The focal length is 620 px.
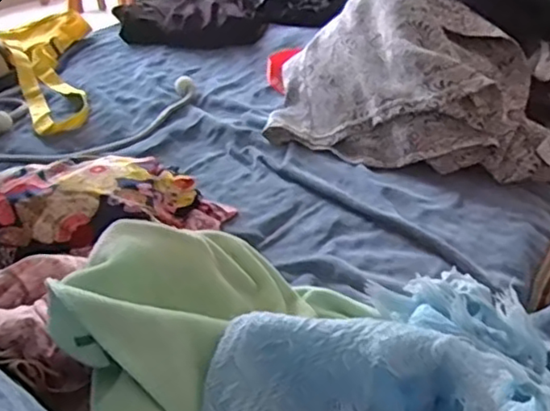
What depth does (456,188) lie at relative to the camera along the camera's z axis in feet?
2.050

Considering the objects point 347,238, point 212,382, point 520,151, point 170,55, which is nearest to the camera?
point 212,382

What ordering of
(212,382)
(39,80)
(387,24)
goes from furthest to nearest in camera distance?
(39,80) → (387,24) → (212,382)

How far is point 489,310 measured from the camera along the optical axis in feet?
1.296

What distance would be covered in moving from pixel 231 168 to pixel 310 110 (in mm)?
133

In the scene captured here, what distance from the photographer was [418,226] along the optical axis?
560mm

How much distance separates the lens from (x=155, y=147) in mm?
741

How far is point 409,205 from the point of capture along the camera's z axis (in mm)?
604

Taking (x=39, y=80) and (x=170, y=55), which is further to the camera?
(x=170, y=55)

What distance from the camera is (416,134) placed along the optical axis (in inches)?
25.53

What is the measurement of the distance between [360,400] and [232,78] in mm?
706

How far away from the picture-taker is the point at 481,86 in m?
0.619

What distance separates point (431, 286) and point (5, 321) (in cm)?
26.5

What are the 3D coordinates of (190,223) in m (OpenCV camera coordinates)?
(-0.079, 0.017, 0.583)

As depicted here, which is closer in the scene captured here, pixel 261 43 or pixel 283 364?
pixel 283 364

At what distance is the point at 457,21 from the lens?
2.341 ft

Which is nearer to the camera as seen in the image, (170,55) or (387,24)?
(387,24)

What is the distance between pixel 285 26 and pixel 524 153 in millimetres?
608

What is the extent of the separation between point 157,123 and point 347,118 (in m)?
0.249

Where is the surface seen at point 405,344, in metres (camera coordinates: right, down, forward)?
(0.058, 0.062, 0.277)

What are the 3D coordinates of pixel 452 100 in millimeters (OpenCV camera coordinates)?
(180, -107, 633)

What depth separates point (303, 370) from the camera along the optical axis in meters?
0.292

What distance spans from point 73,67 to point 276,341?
803mm
